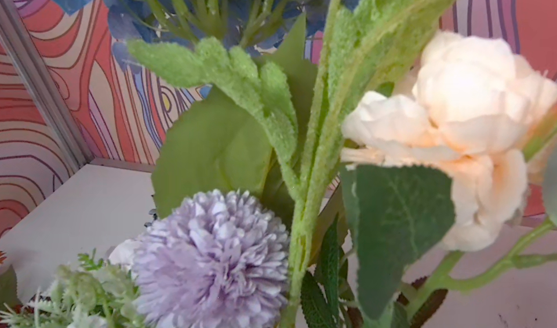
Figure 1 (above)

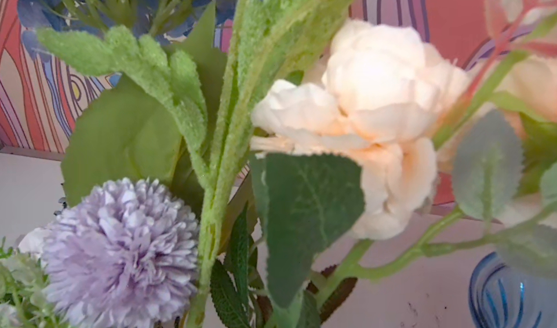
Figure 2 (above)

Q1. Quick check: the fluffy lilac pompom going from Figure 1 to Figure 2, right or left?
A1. Left

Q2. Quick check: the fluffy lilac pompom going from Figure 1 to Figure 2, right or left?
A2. Left

